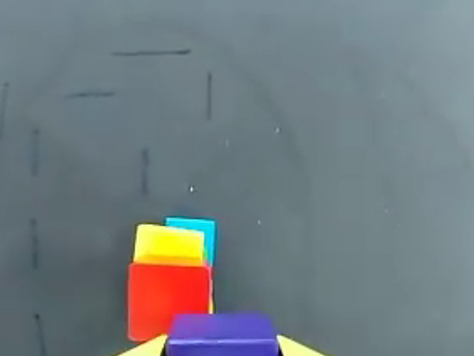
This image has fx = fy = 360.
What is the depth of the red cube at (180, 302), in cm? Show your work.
True size ≈ 2.9 cm
Endpoints: (129, 302), (208, 302)
Apparent size = 208 - 129 = 79 px
Depth = focal length × true size / apparent size = 360 × 2.9 / 79 = 13.2 cm
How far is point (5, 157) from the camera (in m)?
0.231
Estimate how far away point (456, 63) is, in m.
0.285
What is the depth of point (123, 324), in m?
0.237
